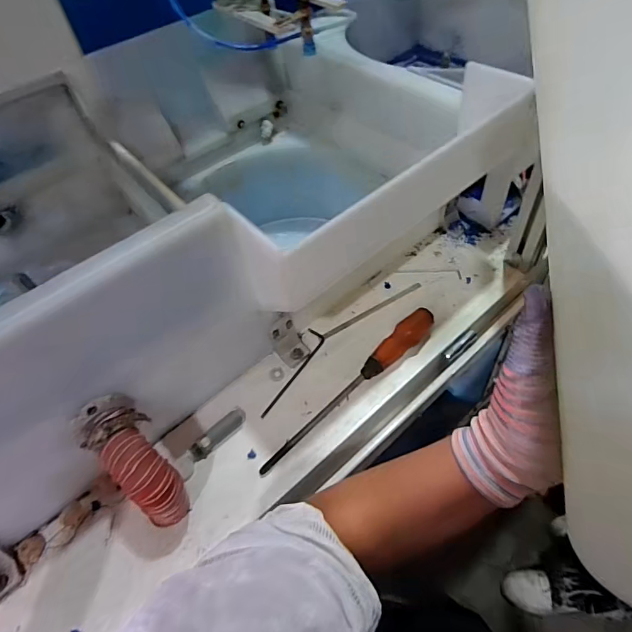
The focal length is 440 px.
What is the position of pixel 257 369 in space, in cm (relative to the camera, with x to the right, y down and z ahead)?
(-8.0, 7.1, 60.9)

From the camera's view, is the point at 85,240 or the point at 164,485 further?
the point at 85,240

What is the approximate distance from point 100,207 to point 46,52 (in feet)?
0.855

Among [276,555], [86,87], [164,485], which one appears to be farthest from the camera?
[86,87]

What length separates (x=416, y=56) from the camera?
3.624 feet

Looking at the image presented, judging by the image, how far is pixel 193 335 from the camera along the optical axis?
20.81 inches

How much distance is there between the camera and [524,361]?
276mm

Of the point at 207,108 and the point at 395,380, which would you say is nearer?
the point at 395,380

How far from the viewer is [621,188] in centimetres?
20.1

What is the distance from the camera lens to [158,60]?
735 mm

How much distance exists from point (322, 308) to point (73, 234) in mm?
505

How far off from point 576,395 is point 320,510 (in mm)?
198

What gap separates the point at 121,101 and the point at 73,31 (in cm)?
11.6

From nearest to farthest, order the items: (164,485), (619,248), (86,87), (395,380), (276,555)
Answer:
(619,248) < (276,555) < (164,485) < (395,380) < (86,87)

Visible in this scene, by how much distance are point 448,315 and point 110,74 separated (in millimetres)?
657

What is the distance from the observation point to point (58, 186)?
73.7 centimetres

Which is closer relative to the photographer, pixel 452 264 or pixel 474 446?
pixel 474 446

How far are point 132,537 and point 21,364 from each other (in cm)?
22.3

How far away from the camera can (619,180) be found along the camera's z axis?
20.1 centimetres

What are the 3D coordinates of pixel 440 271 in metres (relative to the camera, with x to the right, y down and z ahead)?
(0.192, -0.071, 0.678)

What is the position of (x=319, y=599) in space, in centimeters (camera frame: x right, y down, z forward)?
(0.2, 16.7, 27.5)

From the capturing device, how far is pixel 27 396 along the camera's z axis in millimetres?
464

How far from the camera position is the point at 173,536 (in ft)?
1.640
